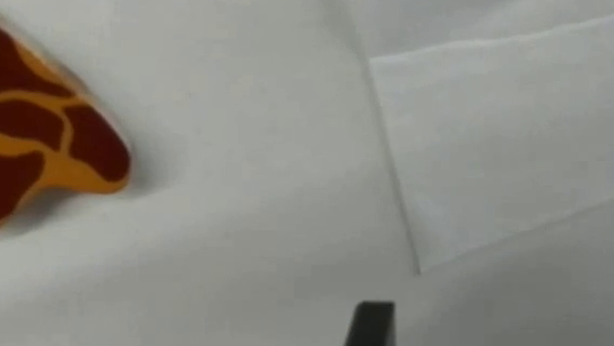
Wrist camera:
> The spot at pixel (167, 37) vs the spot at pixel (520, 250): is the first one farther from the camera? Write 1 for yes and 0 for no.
0
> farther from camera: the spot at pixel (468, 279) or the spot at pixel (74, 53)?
the spot at pixel (468, 279)
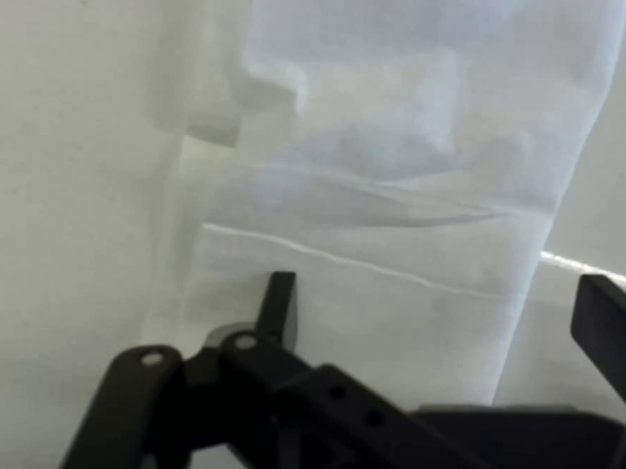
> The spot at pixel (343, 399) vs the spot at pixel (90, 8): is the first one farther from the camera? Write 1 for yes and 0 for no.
0
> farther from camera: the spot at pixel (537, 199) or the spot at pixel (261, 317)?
the spot at pixel (537, 199)
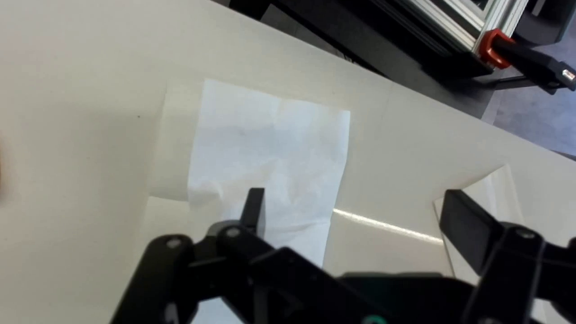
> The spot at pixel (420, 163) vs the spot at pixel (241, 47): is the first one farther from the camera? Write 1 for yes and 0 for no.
1
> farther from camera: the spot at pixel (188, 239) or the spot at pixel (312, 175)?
the spot at pixel (312, 175)
